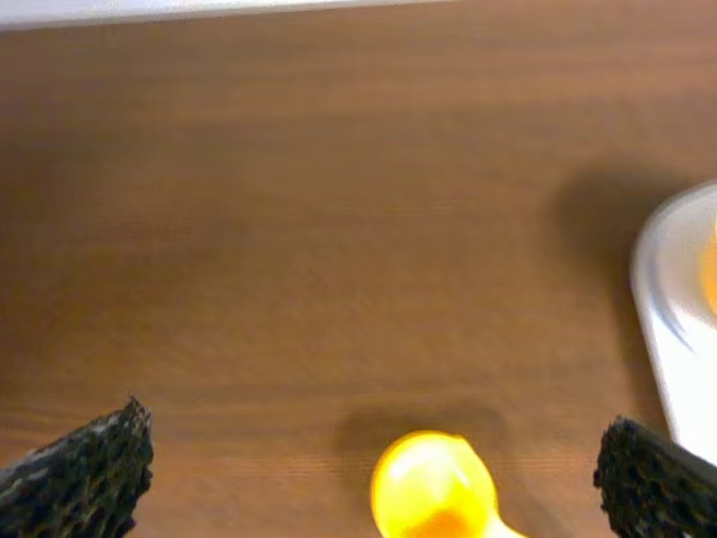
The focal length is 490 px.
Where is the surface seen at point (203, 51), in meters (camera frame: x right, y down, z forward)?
(-0.149, -0.210, 0.474)

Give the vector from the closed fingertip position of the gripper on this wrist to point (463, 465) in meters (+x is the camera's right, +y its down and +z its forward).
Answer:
(0.055, 0.076, 0.173)

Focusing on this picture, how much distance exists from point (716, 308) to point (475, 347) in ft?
0.465

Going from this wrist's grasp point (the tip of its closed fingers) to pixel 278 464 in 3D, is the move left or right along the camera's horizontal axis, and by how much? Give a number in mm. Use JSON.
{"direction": "left", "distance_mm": 53}

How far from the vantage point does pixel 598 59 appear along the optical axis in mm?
423

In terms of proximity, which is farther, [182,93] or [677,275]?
[182,93]

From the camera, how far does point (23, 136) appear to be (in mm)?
446

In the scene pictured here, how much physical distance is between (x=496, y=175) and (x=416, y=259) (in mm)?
98

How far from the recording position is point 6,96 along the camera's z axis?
471 mm

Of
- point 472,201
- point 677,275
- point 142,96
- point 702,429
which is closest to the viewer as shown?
point 702,429

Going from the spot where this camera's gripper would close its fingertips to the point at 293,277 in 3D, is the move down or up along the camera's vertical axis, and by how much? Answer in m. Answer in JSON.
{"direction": "up", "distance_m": 0.028}

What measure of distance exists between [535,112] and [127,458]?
40.4cm

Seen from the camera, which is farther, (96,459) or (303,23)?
(303,23)

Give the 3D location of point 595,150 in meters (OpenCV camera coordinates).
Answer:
(0.191, -0.096, 0.381)

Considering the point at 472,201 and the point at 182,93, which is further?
the point at 182,93

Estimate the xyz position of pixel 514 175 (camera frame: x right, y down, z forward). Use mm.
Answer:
(124, -74, 378)

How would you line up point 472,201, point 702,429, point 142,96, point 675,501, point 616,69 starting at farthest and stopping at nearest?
1. point 142,96
2. point 616,69
3. point 472,201
4. point 702,429
5. point 675,501

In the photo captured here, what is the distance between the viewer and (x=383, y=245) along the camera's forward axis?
1.190 ft

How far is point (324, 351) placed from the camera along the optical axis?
331mm

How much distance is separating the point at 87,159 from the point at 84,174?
1.6 cm

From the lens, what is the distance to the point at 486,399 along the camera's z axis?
306 millimetres

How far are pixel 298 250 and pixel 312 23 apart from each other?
25.2cm

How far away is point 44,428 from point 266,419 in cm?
14.9

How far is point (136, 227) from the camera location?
15.40 inches

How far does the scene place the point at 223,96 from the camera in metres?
0.445

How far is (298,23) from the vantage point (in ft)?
1.572

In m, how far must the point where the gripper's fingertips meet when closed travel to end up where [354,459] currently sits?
0.220
